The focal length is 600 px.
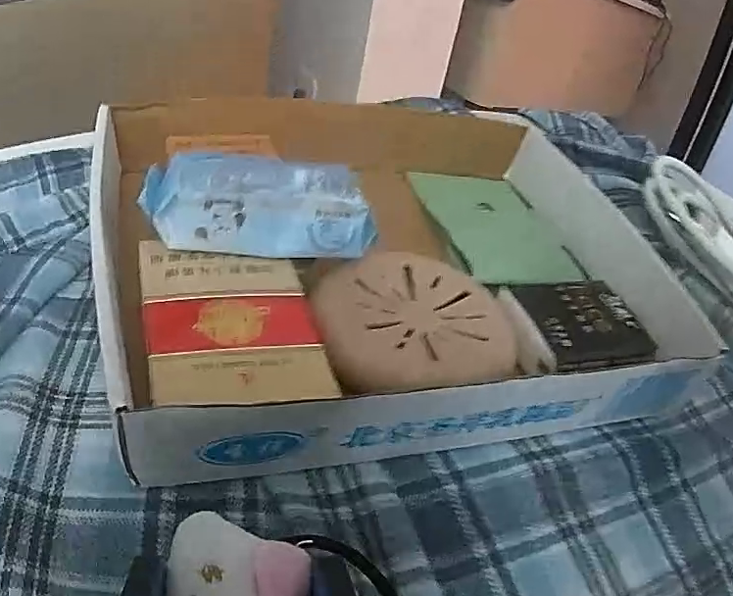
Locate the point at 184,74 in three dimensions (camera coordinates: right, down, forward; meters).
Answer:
(-0.294, -0.400, 0.972)

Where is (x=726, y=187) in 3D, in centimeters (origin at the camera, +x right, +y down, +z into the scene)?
(126.8, -43.8, 181.6)

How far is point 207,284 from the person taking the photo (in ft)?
0.659

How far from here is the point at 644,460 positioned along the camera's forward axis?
0.225 m

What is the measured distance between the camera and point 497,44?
1.375m

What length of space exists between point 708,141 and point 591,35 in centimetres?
65.4

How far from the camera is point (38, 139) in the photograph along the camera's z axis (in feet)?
2.933

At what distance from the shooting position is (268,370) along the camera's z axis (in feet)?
0.591

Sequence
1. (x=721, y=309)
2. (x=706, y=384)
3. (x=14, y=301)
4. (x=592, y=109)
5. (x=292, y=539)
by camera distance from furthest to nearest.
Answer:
(x=592, y=109)
(x=721, y=309)
(x=706, y=384)
(x=14, y=301)
(x=292, y=539)

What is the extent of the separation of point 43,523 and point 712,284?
0.369m

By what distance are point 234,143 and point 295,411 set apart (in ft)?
0.563

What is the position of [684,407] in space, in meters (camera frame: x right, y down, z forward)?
(0.154, 0.043, 0.257)

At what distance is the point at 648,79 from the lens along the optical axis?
71.12 inches

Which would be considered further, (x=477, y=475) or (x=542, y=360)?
(x=542, y=360)

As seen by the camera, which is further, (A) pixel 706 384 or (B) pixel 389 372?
(A) pixel 706 384

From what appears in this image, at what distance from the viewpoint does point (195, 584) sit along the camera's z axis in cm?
10.7

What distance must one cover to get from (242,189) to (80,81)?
85.1 cm

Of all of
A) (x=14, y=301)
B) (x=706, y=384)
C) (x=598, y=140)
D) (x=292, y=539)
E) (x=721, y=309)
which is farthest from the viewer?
(x=598, y=140)

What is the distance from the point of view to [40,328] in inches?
7.95

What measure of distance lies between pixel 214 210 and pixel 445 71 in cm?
131.0

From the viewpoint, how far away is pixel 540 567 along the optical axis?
7.02 inches

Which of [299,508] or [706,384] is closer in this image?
[299,508]

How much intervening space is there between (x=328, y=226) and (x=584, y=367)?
112 mm
